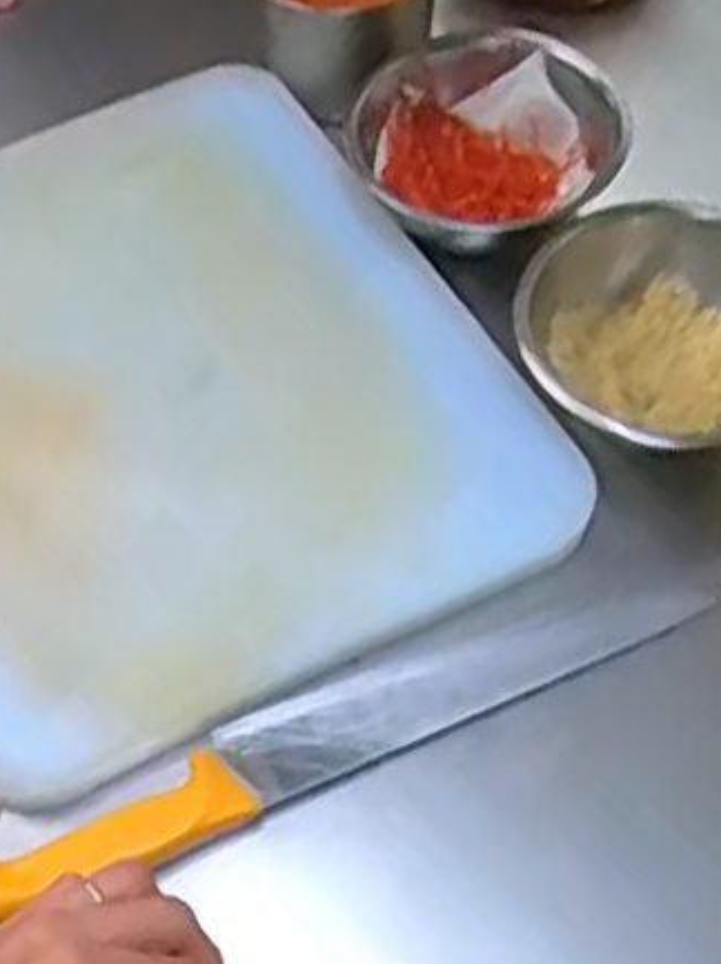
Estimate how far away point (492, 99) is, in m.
0.713
